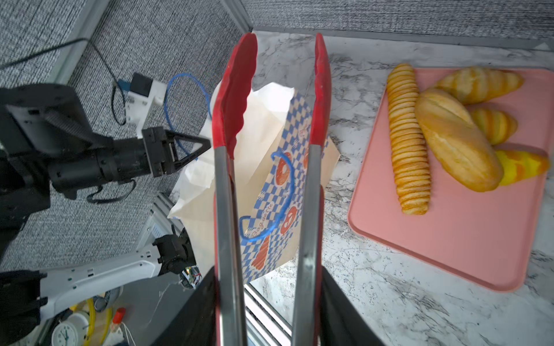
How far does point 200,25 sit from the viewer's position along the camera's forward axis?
682 millimetres

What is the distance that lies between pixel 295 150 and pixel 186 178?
0.191m

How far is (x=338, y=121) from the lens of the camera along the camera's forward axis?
515mm

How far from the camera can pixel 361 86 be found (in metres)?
0.509

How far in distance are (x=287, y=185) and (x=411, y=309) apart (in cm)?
33.2

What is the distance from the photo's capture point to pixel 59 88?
0.695 feet

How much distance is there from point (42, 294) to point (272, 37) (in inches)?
33.69

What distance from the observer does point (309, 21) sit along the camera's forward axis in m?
0.641

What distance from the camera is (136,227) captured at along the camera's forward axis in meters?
0.773

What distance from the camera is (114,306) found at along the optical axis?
73.3 centimetres

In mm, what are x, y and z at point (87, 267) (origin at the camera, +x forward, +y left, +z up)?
(396, 372, -194)

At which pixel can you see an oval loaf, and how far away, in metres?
(455, 143), 0.329 metres

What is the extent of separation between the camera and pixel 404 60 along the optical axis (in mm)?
476

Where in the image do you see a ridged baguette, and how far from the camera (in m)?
(407, 140), 0.403 m

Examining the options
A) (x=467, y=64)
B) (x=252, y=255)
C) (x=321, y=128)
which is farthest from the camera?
(x=467, y=64)

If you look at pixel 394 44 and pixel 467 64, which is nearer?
pixel 467 64

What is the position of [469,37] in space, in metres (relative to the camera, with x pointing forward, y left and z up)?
(0.432, -0.448, 0.269)

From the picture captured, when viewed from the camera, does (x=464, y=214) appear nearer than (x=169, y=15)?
Yes

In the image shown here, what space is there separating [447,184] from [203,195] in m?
0.466
